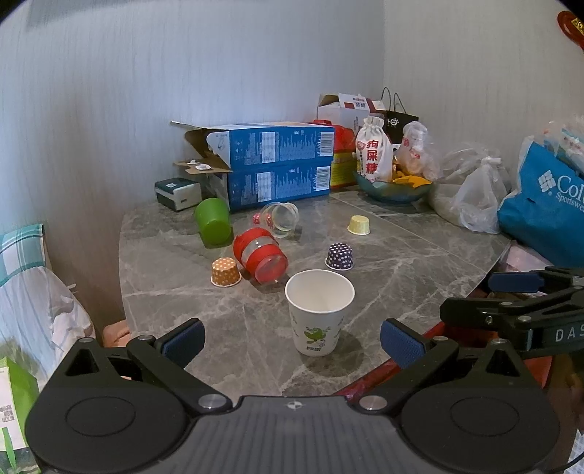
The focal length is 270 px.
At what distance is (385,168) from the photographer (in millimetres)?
675

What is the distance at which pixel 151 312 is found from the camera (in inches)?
13.64

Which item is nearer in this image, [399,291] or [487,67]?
[399,291]

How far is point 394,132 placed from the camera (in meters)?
0.98

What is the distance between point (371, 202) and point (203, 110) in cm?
57.7

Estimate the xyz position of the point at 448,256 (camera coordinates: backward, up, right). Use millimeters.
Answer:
(-485, 6, 314)

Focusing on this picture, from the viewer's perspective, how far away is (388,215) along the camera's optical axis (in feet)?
2.14

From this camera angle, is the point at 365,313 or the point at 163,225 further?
the point at 163,225

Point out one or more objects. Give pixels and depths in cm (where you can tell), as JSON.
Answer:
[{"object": "grey marble table", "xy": [402, 263], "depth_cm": 46.5}, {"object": "white paper cup", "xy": [318, 311]}, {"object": "red-banded clear cup", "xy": [260, 260]}, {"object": "green cup", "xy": [212, 221], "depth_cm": 48.8}]

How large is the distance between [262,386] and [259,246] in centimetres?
20.2

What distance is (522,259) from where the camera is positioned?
0.51 meters

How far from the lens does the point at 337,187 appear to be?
831 millimetres

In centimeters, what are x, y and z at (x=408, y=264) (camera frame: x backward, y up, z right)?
(-46.2, -0.9, 21.0)

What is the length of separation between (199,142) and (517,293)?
835 millimetres

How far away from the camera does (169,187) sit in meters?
0.67

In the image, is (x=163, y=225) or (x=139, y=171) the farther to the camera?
(x=139, y=171)

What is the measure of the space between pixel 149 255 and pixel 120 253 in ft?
0.26

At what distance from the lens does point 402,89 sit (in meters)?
0.96
